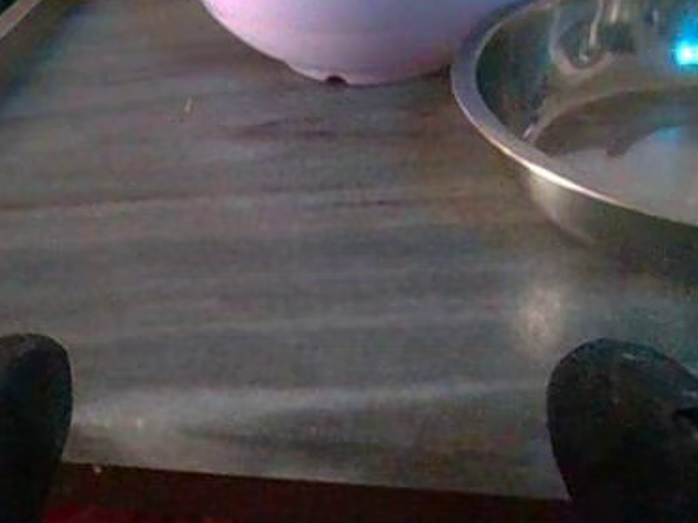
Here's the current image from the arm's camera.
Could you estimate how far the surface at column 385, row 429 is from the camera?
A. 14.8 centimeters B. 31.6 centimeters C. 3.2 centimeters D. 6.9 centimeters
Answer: A
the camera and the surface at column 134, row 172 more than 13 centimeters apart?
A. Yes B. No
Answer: A
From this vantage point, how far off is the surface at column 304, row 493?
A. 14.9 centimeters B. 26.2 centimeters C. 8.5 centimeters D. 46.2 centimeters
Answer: A
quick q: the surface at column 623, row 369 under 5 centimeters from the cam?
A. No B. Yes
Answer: A
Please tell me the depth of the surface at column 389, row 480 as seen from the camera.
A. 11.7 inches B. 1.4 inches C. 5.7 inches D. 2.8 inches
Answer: C
